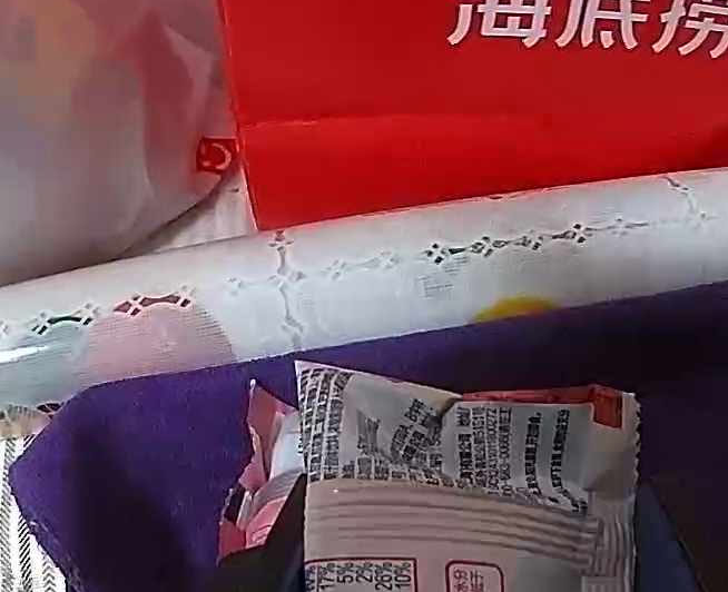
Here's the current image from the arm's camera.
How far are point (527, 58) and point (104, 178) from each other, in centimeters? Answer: I get 13.7 cm.
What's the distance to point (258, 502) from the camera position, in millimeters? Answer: About 135 mm from the camera.
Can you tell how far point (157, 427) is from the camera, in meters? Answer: Looks like 0.166 m.
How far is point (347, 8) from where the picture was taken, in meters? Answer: About 0.179 m.
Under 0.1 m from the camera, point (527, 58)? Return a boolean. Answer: False
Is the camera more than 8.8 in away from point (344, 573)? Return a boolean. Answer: False
